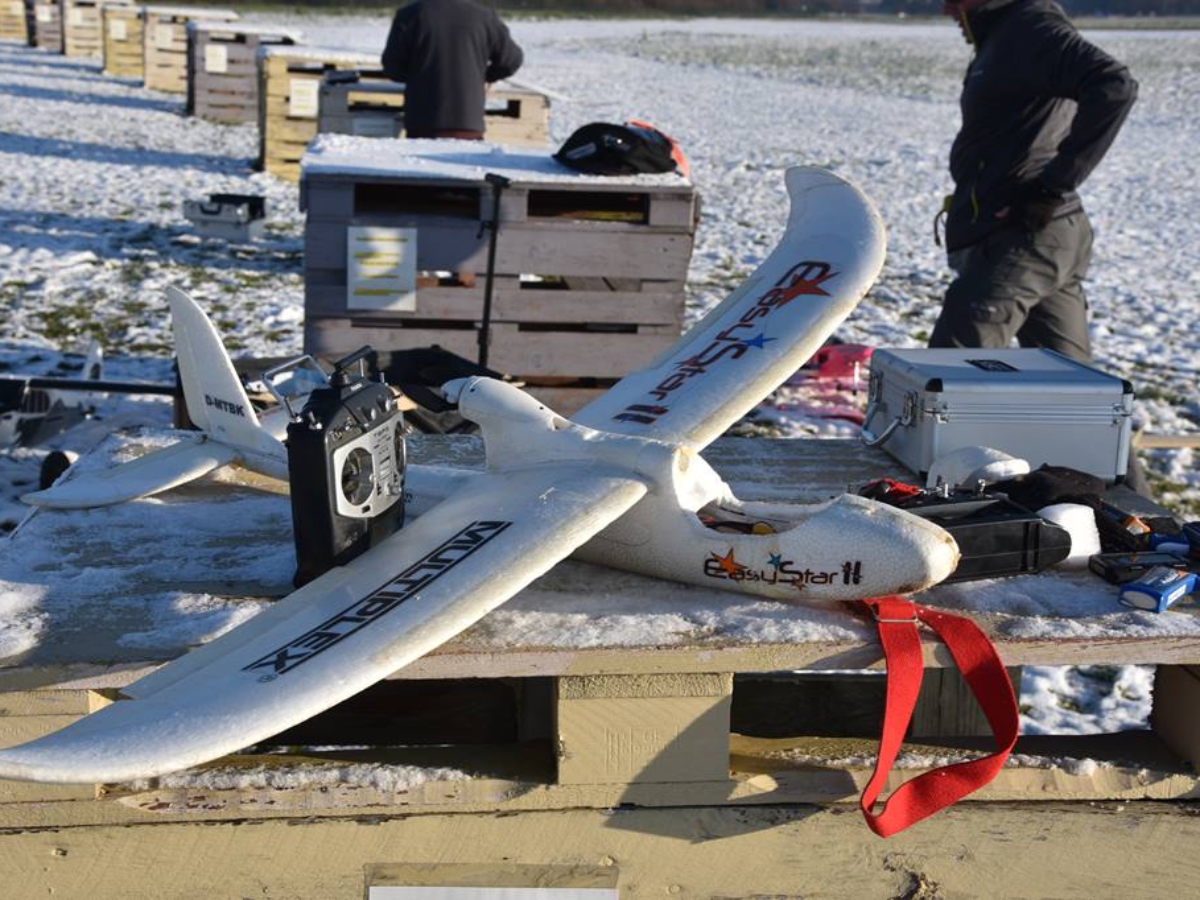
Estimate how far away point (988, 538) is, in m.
2.79
